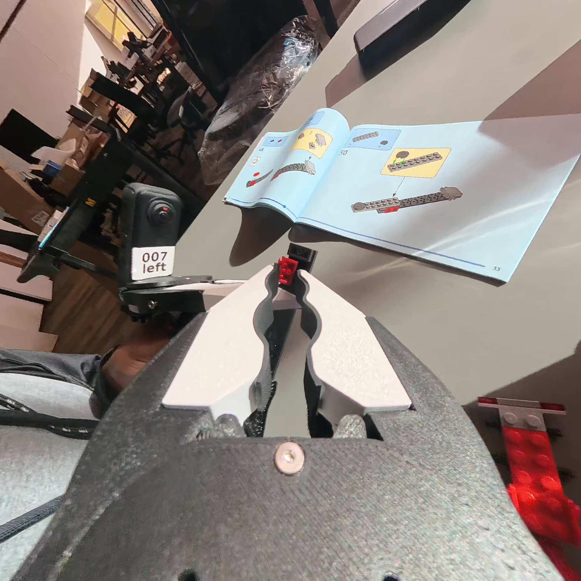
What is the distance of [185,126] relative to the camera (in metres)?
2.980

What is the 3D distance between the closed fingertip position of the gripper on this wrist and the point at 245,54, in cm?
121.6

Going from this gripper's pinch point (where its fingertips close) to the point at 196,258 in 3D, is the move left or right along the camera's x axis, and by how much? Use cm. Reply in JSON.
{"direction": "left", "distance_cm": 14.5}

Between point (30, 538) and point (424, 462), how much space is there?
0.219m

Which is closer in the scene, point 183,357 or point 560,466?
point 183,357

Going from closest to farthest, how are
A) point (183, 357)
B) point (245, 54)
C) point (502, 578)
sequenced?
point (502, 578)
point (183, 357)
point (245, 54)

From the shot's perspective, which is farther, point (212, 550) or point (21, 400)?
point (21, 400)

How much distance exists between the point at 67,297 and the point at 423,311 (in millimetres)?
4995

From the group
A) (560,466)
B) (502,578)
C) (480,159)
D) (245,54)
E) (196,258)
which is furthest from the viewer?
(245,54)

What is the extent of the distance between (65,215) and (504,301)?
6.067ft

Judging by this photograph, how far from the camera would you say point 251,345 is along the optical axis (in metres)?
0.081

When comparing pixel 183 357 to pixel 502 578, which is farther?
pixel 183 357

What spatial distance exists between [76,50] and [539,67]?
682.7 cm

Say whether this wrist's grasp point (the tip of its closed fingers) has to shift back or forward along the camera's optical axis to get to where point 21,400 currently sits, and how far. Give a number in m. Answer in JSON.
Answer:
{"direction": "forward", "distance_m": 0.047}

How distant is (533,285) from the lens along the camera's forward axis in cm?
14.3

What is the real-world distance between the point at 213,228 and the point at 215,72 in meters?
1.058

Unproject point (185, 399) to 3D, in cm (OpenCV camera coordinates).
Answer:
(-2.8, 2.9, 6.5)

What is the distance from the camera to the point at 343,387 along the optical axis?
69 millimetres

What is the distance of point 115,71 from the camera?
3.048 meters

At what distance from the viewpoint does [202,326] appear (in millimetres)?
89

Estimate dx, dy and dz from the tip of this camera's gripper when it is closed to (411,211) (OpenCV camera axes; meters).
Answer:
(0.103, -0.051, 0.050)

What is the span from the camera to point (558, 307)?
0.441 ft

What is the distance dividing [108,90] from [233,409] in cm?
349.2

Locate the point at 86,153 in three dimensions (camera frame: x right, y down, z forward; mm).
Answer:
(-1518, -1018, 1816)

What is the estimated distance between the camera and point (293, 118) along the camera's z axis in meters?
0.369

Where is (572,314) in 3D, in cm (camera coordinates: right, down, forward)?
(15.1, 1.3, 13.0)

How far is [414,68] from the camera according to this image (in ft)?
0.866
